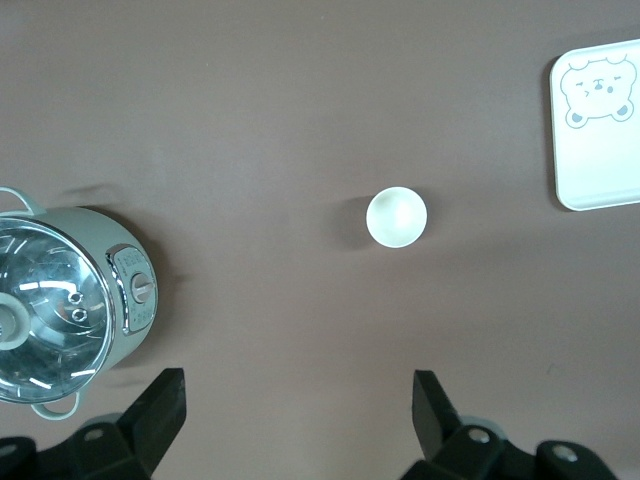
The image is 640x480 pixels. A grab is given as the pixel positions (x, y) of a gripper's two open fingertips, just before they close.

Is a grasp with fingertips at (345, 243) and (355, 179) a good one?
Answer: No

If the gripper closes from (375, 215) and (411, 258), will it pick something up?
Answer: No

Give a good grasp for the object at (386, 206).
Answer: [[397, 249], [405, 183]]

